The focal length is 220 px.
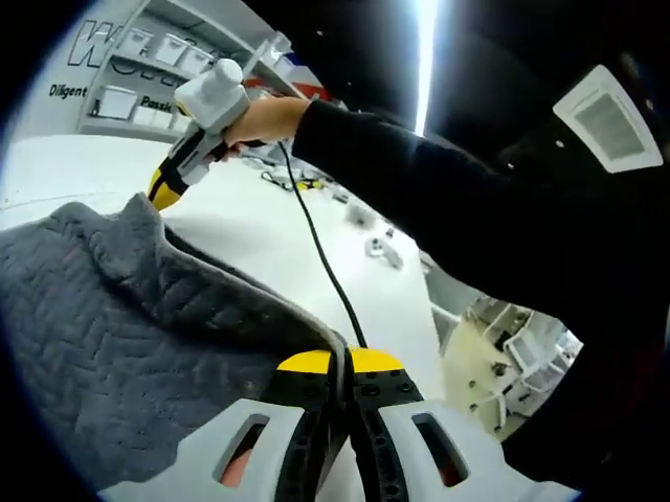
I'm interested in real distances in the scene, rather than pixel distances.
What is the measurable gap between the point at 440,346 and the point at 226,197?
94.2 centimetres

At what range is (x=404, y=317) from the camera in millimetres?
371

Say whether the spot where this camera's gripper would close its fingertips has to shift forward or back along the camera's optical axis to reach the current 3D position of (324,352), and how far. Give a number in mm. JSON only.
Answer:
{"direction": "back", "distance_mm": 27}

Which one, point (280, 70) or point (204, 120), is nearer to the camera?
point (204, 120)

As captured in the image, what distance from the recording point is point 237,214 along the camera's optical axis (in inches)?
16.14

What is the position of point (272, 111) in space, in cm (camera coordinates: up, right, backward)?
(16.4, -7.8, -21.7)

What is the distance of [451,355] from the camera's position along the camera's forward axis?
203.6 centimetres

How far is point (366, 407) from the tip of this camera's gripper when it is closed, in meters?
0.066

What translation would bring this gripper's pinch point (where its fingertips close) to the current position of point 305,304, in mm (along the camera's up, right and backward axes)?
(-17, -39, -145)

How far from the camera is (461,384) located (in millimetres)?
1597

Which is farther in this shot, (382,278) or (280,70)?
(280,70)

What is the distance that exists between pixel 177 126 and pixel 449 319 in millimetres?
2770

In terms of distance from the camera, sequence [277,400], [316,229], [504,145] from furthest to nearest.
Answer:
[504,145] → [316,229] → [277,400]

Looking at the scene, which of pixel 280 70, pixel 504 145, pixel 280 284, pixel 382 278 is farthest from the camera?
pixel 504 145

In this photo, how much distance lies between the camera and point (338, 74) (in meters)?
3.096

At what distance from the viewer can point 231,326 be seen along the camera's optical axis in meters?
0.142

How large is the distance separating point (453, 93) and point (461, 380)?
11.397 feet

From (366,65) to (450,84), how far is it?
132.4 centimetres

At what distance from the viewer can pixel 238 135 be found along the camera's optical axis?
0.215 m

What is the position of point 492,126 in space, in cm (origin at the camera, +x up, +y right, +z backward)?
(183.8, 226.4, -231.5)

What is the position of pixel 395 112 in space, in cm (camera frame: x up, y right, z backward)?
(282.7, 114.8, -382.4)

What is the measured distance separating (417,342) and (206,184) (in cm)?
57.8

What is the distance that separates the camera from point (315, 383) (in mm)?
73

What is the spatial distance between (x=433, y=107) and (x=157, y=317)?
3.922 meters

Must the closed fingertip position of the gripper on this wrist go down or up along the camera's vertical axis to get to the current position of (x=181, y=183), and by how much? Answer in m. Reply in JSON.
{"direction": "up", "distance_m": 0.130}

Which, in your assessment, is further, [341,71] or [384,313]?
[341,71]

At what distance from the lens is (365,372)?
79 millimetres
